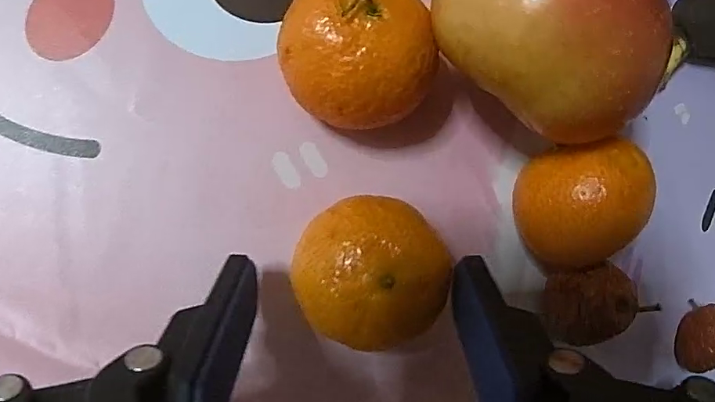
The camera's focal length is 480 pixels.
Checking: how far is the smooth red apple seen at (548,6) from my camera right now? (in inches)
Approximately 3.8 in.
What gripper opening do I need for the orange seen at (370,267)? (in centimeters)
Approximately 3.8 cm.
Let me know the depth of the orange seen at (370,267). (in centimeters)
Approximately 10.7 cm.
